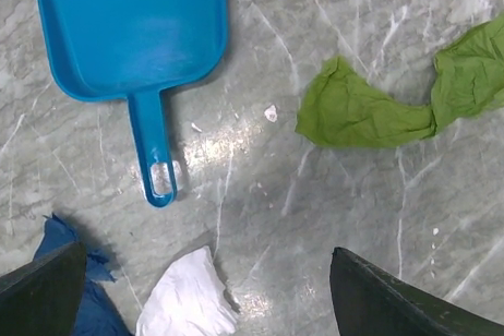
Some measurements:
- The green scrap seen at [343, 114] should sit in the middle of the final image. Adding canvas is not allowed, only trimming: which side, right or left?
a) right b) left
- b)
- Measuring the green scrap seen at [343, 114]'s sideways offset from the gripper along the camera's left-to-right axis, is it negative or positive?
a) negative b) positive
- b)
